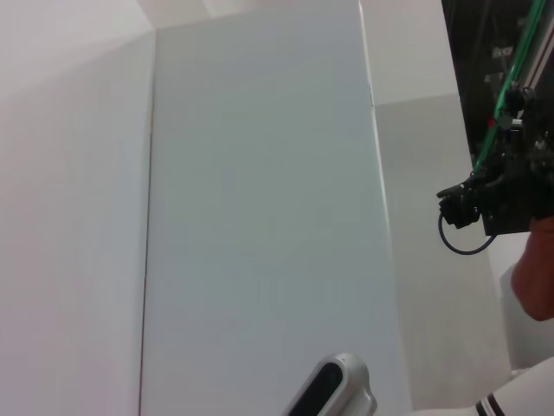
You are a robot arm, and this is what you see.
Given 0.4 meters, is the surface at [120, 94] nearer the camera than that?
nope
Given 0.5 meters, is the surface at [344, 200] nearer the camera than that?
nope
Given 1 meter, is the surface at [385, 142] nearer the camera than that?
nope
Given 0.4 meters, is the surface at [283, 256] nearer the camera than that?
nope
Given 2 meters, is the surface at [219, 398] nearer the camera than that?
yep
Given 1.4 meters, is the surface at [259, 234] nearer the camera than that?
yep
